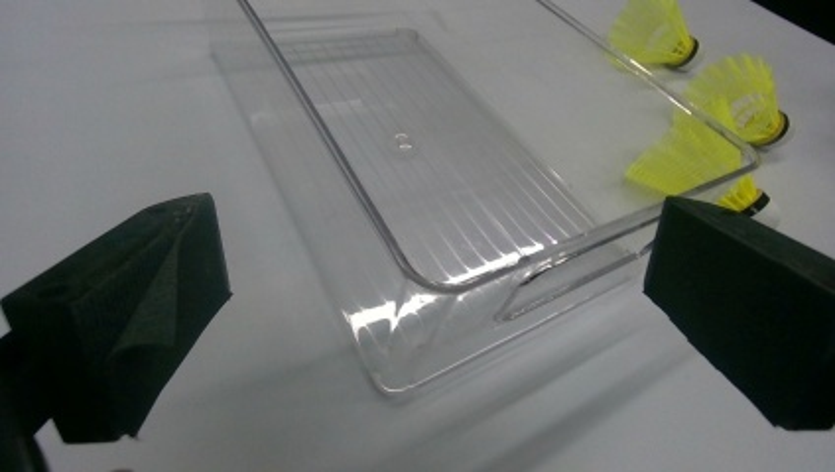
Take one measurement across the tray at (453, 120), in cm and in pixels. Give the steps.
True size ≈ 17.1 cm
Edge pixels: (289, 204), (612, 51)
Size in the image = √((612 − 289)² + (204 − 51)²) = 357 px
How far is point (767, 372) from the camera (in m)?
0.066
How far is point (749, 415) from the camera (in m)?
0.179
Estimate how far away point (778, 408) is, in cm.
6.5
